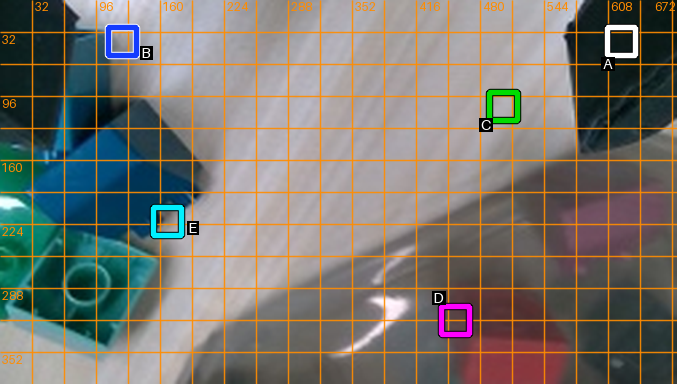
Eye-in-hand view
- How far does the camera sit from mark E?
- About 20.2 cm
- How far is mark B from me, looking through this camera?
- About 18.0 cm
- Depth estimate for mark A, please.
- About 7.7 cm
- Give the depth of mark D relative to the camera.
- About 15.0 cm
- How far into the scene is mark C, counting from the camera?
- About 19.1 cm
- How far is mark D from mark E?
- About 10.4 cm
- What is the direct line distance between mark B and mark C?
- About 12.3 cm
